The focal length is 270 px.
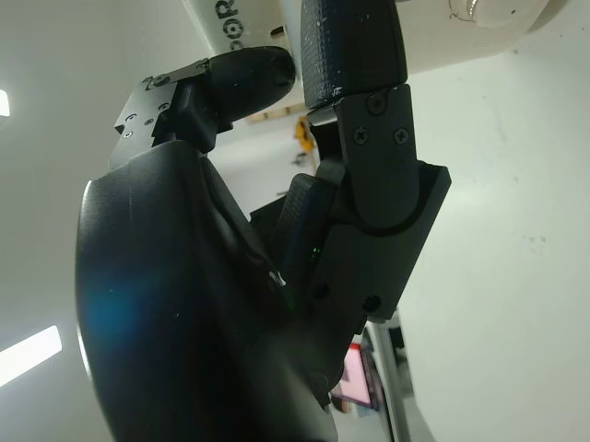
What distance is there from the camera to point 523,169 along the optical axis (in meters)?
0.176

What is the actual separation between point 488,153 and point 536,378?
0.178m

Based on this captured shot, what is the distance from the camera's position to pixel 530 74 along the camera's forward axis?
0.152m

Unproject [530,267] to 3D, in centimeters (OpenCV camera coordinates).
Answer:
(17.0, 3.8, 19.0)

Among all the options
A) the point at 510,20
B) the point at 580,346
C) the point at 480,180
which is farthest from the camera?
the point at 480,180

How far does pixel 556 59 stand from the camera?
13.5cm

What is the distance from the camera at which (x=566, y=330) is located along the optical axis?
6.62 inches

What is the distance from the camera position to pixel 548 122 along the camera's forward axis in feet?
0.488

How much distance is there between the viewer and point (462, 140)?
9.22 inches

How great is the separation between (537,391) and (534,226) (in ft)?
0.458

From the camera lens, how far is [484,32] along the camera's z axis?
0.127 m

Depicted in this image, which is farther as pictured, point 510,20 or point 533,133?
point 533,133

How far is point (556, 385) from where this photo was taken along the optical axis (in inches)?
7.31

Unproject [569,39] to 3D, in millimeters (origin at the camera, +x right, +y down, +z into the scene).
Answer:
(136, -84, 125)

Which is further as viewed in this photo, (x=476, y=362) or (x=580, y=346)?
(x=476, y=362)

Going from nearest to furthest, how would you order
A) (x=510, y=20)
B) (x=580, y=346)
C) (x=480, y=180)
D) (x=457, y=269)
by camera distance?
(x=510, y=20) < (x=580, y=346) < (x=480, y=180) < (x=457, y=269)

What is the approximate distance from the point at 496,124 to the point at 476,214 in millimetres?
84

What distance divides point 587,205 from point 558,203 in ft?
0.060

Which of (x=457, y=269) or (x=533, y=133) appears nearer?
(x=533, y=133)

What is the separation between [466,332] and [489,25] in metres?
0.328

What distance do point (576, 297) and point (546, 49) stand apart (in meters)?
0.141

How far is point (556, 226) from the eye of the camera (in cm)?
16.1

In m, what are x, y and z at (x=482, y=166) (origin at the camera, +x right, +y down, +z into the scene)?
(0.155, -0.038, 0.216)
